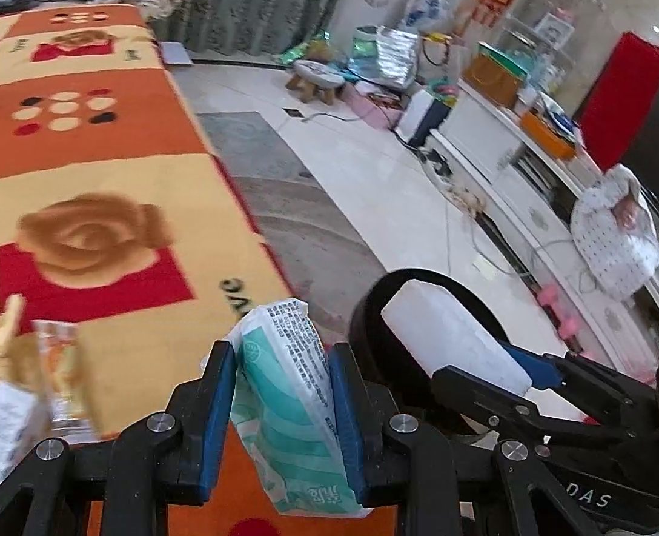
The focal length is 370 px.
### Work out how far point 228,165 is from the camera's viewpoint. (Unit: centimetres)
118.2 cm

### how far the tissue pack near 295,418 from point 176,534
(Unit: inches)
5.7 in

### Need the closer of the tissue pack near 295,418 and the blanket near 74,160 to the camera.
The tissue pack

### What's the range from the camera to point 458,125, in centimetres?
163.6 cm

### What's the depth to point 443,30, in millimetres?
1735 mm

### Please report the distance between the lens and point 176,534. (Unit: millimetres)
159 mm

